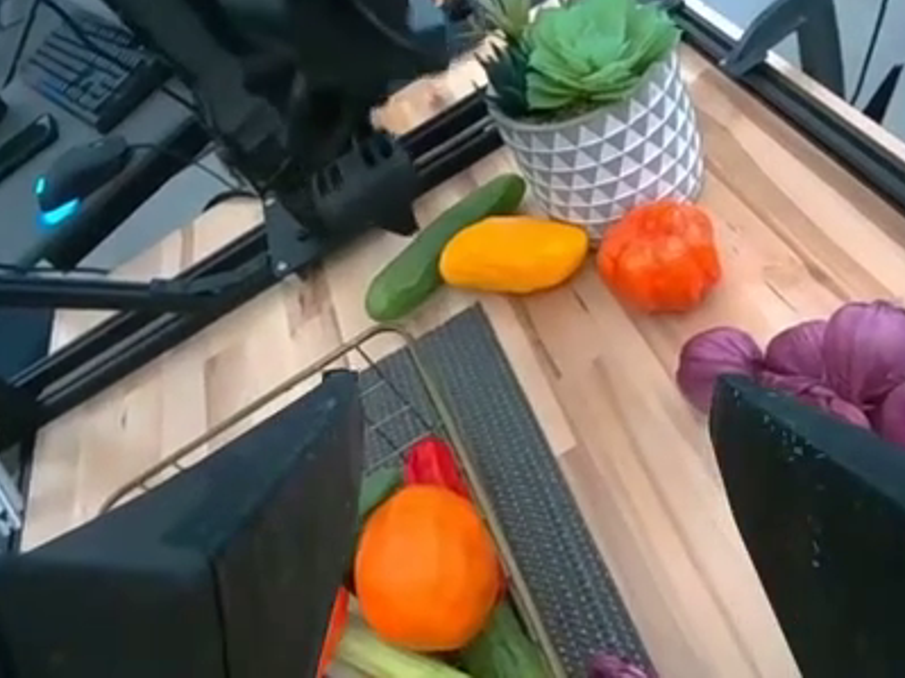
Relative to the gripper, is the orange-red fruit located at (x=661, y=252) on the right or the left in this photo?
right

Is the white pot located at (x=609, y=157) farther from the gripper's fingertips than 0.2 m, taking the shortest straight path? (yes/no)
yes

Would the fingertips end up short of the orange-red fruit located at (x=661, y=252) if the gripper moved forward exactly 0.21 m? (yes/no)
yes

